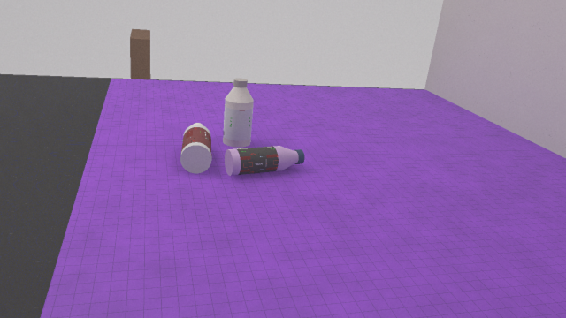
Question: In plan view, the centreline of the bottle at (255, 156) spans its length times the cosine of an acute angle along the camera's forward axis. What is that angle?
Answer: Approx. 63 deg.

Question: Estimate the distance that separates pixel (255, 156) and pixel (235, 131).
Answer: Approx. 16.1 centimetres.

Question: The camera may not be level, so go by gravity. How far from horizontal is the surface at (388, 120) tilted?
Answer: Approx. 0 deg.

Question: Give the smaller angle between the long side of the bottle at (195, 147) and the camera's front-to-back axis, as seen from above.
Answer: Approx. 11 deg.

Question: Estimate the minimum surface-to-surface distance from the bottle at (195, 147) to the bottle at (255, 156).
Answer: Approx. 2.5 centimetres.

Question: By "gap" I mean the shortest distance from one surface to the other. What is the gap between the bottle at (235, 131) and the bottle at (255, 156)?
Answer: Approx. 11.1 centimetres.

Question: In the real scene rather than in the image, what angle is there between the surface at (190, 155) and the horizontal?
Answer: Approx. 90 deg.

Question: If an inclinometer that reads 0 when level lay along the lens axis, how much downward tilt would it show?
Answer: Approx. 22 deg.

